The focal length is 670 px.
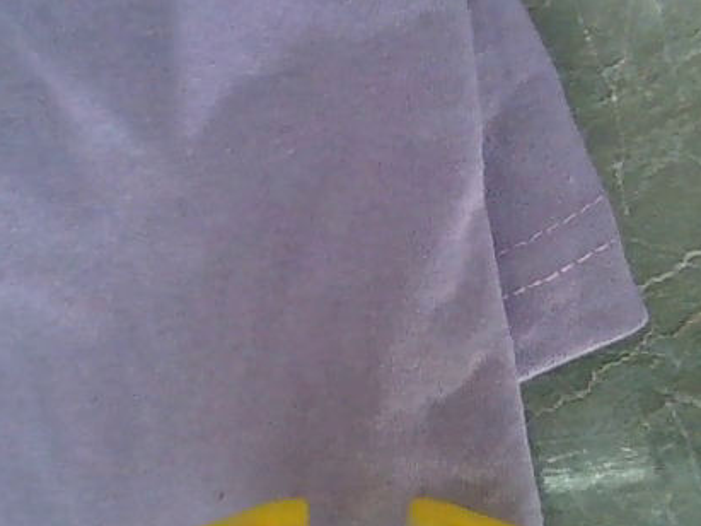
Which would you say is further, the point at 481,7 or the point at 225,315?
the point at 225,315

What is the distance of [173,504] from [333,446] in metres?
0.040

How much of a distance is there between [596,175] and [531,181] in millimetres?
10

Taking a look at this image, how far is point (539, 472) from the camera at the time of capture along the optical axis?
0.125m

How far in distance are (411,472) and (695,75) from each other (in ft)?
0.276

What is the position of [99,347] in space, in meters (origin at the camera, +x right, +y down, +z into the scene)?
(-0.050, 0.017, 0.133)

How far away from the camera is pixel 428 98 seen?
0.107 m

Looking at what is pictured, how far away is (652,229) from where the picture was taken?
108mm

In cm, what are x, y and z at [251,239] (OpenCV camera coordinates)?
(-1.8, -0.4, 12.1)

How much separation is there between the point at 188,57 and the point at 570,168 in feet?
0.216

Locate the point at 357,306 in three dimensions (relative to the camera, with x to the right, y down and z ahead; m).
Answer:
(0.001, 0.008, 0.119)

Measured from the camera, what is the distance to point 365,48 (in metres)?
0.107

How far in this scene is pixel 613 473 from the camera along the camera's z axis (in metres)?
0.122

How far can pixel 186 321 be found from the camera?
0.127 metres

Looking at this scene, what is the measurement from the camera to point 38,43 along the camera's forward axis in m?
0.117

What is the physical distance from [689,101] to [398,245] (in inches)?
2.00

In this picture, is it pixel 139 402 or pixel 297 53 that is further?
pixel 139 402

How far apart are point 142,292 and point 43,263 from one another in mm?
21

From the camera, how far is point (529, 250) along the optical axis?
0.366ft

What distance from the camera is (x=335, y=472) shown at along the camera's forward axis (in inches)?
5.13

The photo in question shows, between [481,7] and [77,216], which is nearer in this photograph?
[481,7]
